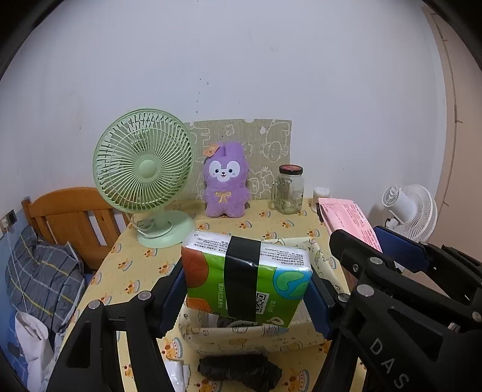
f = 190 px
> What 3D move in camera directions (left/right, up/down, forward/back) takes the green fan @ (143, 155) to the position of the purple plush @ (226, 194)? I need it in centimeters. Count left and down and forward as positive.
(-13.8, 5.4, 22.9)
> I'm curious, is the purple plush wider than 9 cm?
Yep.
